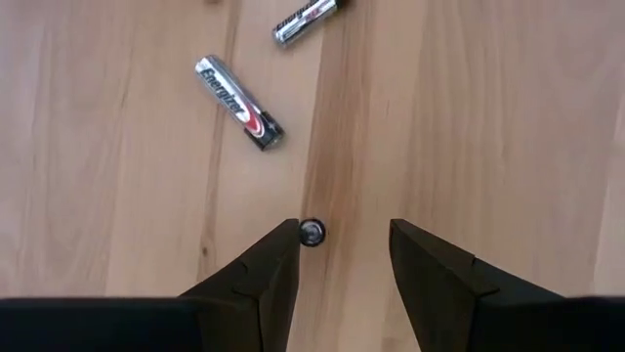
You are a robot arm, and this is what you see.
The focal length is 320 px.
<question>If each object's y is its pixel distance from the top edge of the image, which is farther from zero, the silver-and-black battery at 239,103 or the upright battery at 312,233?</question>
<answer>the upright battery</answer>
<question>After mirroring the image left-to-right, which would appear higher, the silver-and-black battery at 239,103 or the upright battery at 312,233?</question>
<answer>the silver-and-black battery</answer>
